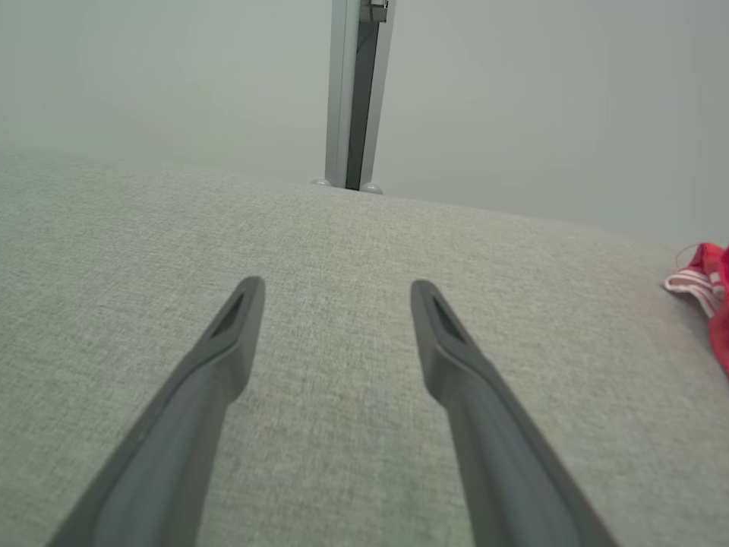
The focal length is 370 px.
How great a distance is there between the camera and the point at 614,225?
22.92 inches

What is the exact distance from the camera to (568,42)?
48.1 cm

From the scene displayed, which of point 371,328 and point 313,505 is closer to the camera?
point 313,505

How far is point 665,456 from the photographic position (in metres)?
0.123

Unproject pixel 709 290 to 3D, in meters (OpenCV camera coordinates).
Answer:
(0.183, 0.009, 0.199)

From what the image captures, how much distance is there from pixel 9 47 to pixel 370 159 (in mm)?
612

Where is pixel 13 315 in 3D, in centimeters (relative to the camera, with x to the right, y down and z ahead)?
(-13.8, 1.6, 13.3)

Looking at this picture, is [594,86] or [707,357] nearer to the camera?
[707,357]

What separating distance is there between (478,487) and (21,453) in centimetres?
12.2

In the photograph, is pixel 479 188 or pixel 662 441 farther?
pixel 479 188

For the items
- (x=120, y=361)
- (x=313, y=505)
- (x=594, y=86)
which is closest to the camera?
(x=313, y=505)

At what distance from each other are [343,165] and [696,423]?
0.546m

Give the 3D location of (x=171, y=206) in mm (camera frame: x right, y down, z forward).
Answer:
(-123, -43, 230)

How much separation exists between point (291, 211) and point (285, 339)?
0.412 feet

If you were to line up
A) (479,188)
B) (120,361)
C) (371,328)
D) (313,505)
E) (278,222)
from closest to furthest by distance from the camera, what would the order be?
1. (313,505)
2. (120,361)
3. (371,328)
4. (278,222)
5. (479,188)

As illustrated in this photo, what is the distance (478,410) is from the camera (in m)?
0.069

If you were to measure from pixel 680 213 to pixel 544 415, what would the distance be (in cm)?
60.4

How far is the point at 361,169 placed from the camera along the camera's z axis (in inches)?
23.87

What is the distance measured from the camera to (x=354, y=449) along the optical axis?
10.9 centimetres

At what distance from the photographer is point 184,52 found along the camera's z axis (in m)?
0.538

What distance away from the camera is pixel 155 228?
0.203 m

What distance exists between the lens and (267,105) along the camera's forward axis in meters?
0.561

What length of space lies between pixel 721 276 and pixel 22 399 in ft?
0.955
